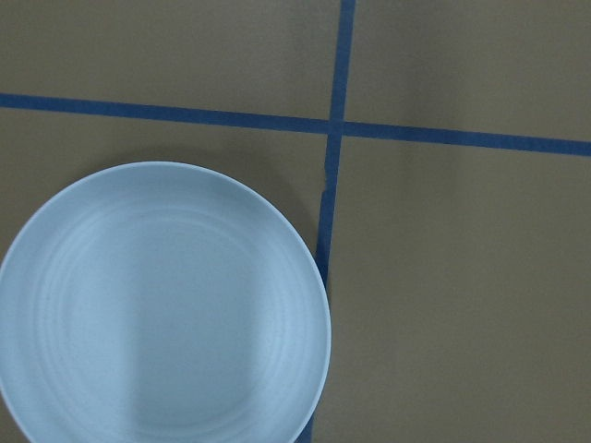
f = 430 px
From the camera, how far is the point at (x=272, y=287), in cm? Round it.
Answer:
30
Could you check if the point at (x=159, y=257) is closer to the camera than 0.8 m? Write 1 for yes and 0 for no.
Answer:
1
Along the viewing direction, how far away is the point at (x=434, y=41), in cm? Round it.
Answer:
30
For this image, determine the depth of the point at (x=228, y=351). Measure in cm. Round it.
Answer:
31
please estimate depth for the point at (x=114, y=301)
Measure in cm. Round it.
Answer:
31
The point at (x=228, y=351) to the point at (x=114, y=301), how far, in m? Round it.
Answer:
0.09
